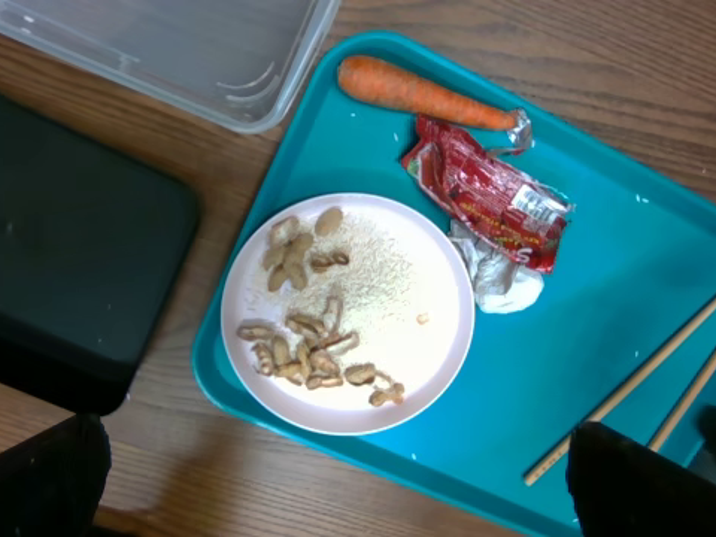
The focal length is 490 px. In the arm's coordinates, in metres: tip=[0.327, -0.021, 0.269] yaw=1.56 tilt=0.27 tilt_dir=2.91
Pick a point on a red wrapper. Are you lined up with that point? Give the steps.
Red wrapper: pixel (490, 194)
Spot straight below the gripper: (316, 245)
Offset right in the picture ≈ 0.123 m
Offset up in the picture ≈ 0.039 m
Picture right, in the arm's axes = (cos(yaw), sin(yaw)) = (cos(1.56), sin(1.56)) = (0.011, 1.000)
Picture up, in the arm's axes = (-sin(yaw), cos(yaw)) = (-1.000, 0.011)
Move = offset right × picture right + offset up × picture up = 0.123 × (0.011, 1.000) + 0.039 × (-1.000, 0.011) = (-0.038, 0.123) m
Goal = tip + move = (0.327, -0.021) + (-0.038, 0.123) = (0.289, 0.102) m
Distance to move = √((-0.038)² + 0.123²) = 0.129 m
Lined up (within 0.02 m)? 0.129 ≥ 0.02, so no
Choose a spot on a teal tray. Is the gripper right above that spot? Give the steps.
Teal tray: pixel (655, 246)
Spot straight below the gripper: (316, 245)
Offset right in the picture ≈ 0.264 m
Offset up in the picture ≈ 0.000 m
Picture right, in the arm's axes = (cos(yaw), sin(yaw)) = (cos(1.56), sin(1.56)) = (0.011, 1.000)
Picture up, in the arm's axes = (-sin(yaw), cos(yaw)) = (-1.000, 0.011)
Move = offset right × picture right + offset up × picture up = 0.264 × (0.011, 1.000) + 0.000 × (-1.000, 0.011) = (0.003, 0.264) m
Goal = tip + move = (0.327, -0.021) + (0.003, 0.264) = (0.330, 0.243) m
Distance to move = √(0.003² + 0.264²) = 0.264 m
Lined up (within 0.02 m)? 0.264 ≥ 0.02, so no
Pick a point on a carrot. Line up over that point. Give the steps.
Carrot: pixel (376, 82)
Spot straight below the gripper: (316, 245)
Offset right in the picture ≈ 0.038 m
Offset up in the picture ≈ 0.111 m
Picture right, in the arm's axes = (cos(yaw), sin(yaw)) = (cos(1.56), sin(1.56)) = (0.011, 1.000)
Picture up, in the arm's axes = (-sin(yaw), cos(yaw)) = (-1.000, 0.011)
Move = offset right × picture right + offset up × picture up = 0.038 × (0.011, 1.000) + 0.111 × (-1.000, 0.011) = (-0.111, 0.039) m
Goal = tip + move = (0.327, -0.021) + (-0.111, 0.039) = (0.216, 0.018) m
Distance to move = √((-0.111)² + 0.039²) = 0.118 m
Lined up to begin with (within 0.02 m)? 0.118 ≥ 0.02, so no
